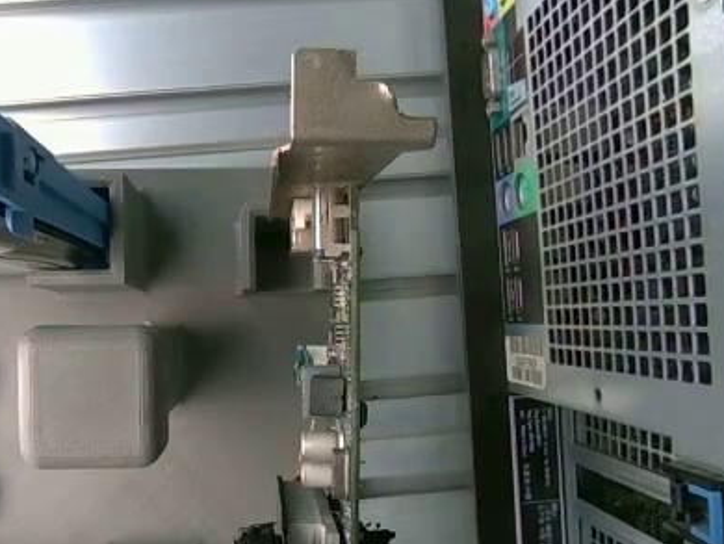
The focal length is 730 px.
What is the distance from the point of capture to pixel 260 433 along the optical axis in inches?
11.05

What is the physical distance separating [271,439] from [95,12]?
0.18 metres

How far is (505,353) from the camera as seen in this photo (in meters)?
0.28

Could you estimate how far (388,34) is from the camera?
11.89 inches

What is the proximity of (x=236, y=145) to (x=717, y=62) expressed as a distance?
7.17 inches

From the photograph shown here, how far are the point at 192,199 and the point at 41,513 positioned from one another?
137 mm

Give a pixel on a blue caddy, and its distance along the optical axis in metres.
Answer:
(17, 169), 0.144 metres

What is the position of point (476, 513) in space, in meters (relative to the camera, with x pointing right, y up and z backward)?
(0.044, -0.093, -0.281)

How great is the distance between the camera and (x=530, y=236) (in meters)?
0.26

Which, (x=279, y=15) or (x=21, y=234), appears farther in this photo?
(x=279, y=15)

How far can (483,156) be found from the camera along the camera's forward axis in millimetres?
285

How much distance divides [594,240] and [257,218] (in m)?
0.11

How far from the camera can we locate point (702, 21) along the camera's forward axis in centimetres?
15.8

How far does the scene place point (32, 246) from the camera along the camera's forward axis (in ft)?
0.61

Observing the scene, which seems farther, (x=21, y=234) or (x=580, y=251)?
(x=580, y=251)

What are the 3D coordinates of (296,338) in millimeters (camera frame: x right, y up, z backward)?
(-26, -26, -285)

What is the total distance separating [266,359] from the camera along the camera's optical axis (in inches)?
11.14

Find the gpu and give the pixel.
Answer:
(336, 392)

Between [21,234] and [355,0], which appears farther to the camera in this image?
[355,0]
